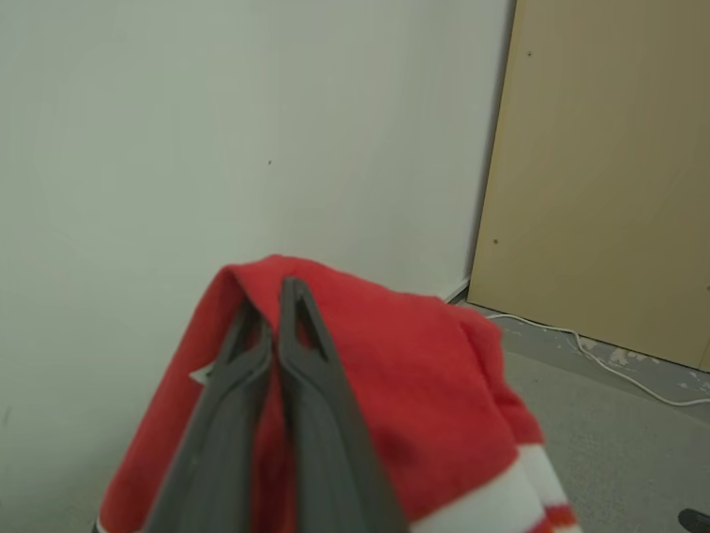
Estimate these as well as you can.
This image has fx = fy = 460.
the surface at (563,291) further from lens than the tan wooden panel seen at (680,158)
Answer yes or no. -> yes
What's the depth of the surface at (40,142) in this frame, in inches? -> around 13.6 inches
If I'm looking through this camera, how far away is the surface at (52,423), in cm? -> around 41.4 centimeters
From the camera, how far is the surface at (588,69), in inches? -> around 39.4 inches
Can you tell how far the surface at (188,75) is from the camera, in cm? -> around 45.2 centimeters
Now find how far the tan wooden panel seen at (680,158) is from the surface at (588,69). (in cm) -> around 24.4 centimeters
